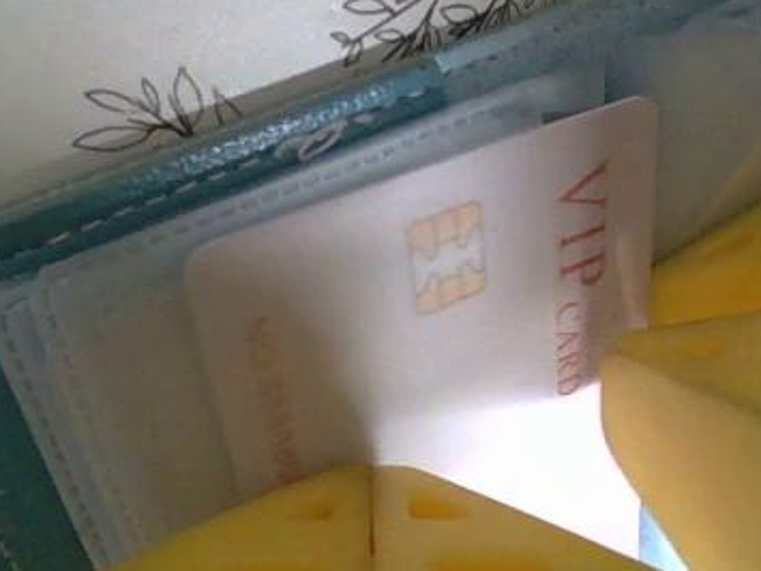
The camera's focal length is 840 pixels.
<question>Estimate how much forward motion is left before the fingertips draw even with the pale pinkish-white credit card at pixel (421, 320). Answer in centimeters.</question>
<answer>0.6 centimeters ahead.</answer>
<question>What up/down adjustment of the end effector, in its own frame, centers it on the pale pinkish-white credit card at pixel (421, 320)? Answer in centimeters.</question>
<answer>It's 2.0 centimeters up in the gripper's frame.</answer>
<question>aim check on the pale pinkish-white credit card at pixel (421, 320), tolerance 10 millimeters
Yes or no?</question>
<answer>No.</answer>
